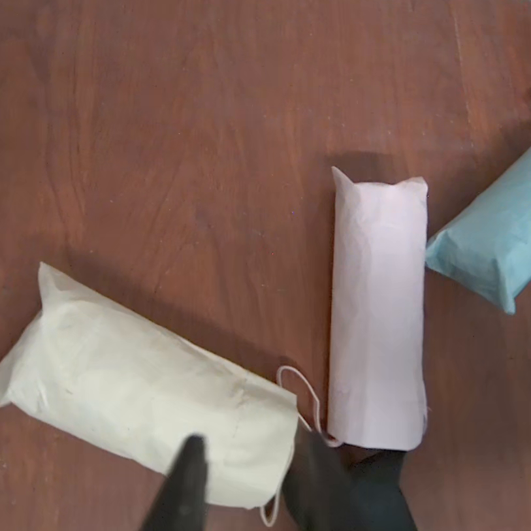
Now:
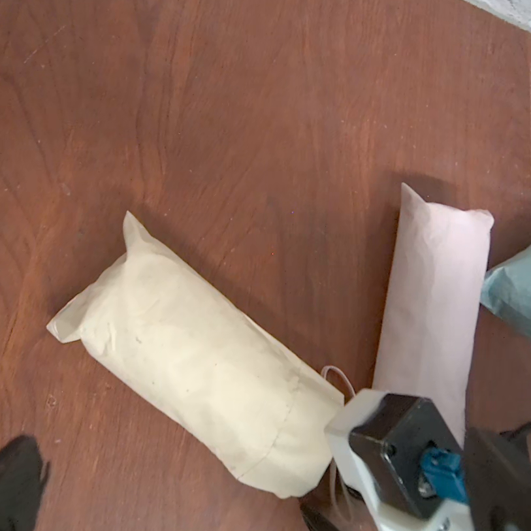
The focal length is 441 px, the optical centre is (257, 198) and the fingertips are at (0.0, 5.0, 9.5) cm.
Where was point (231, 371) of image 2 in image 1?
[170, 401]
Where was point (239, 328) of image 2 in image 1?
[173, 355]
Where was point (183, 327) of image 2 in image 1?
[112, 369]
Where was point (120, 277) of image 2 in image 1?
[39, 333]
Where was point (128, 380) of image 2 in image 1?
[70, 430]
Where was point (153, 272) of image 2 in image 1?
[73, 319]
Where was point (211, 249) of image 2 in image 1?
[145, 276]
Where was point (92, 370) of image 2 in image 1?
[37, 425]
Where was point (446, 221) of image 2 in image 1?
[376, 199]
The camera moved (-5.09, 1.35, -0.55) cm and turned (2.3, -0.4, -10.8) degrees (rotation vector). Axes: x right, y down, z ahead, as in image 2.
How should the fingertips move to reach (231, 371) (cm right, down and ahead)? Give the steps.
Same point in image 1: (170, 401)
Lens distortion: small
Without the rotation = (170, 401) rotated by (-2.3, 0.4, 10.8) degrees = (133, 402)
Parallax in x = 133 - 231 = -98 px
Pixels from centre = 133 - 257 = -124 px
Depth = (focal length * move right - pixels from centre * move ahead) / parallax = (441 * (-5.09) - (-124) * (-0.55)) / (-98) = (-2244.69 - 68.2) / (-98) = -2312.89 / (-98) = 23.6 cm
Right of the camera ≈ -1.4 cm
Down from the camera ≈ 8.7 cm
From the fingertips = (right, down, depth) - fingertips = (-1.4, 8.7, 23.6) - (0.0, 5.0, 9.5) = (-1.4, 3.7, 14.1) cm
Between the fingers? no
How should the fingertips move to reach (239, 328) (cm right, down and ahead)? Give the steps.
Same point in image 1: (173, 355)
Lens distortion: small
Without the rotation = (173, 355) rotated by (-2.3, 0.4, 10.8) degrees = (145, 356)
Parallax in x = 145 - 239 = -94 px
Pixels from centre = 145 - 257 = -112 px
Depth = (focal length * move right - pixels from centre * move ahead) / parallax = (441 * (-5.09) - (-112) * (-0.55)) / (-94) = (-2244.69 - 61.6) / (-94) = -2306.29 / (-94) = 24.5 cm
Right of the camera ≈ -1.0 cm
Down from the camera ≈ 6.7 cm
From the fingertips = (right, down, depth) - fingertips = (-1.0, 6.7, 24.5) - (0.0, 5.0, 9.5) = (-1.0, 1.7, 15.0) cm
Between the fingers? no
